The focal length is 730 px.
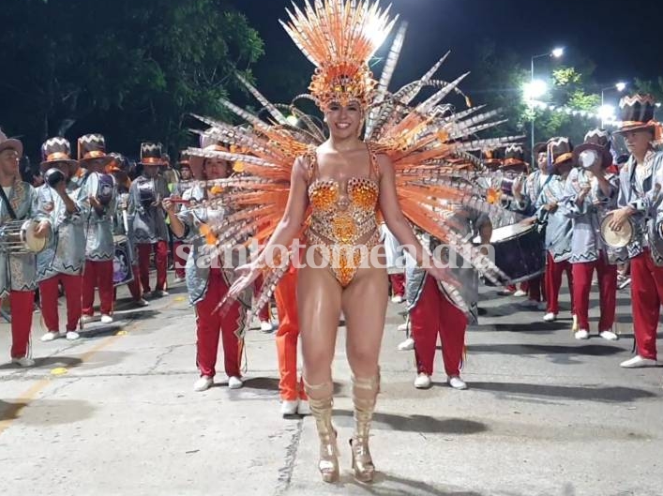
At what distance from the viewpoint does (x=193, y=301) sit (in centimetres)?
570

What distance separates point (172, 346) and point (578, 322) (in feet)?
14.0

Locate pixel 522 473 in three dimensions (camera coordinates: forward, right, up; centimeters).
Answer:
(392, 103, -121)

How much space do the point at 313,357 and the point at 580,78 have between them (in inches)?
1915

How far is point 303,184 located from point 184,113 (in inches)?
641

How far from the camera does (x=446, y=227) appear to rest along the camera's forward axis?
418cm

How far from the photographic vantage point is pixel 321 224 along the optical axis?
154 inches

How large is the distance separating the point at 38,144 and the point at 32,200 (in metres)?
11.1

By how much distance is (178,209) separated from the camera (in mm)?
6009

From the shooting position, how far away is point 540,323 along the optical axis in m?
8.52

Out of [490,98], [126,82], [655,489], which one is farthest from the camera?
[490,98]

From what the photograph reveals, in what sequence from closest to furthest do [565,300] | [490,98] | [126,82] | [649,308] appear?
[649,308]
[565,300]
[126,82]
[490,98]

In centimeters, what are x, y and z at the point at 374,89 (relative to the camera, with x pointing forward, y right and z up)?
(403, 24, 88)

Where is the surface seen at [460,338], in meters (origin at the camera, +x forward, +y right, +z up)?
(5.69, 1.01, -0.70)

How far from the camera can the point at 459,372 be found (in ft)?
19.6

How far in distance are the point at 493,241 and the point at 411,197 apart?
179 inches

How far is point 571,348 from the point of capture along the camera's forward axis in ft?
23.7

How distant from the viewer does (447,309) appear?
568 centimetres

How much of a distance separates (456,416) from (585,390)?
1.30 metres

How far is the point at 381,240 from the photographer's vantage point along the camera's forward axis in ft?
13.3

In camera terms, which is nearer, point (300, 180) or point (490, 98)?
point (300, 180)

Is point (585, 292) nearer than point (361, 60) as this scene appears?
No
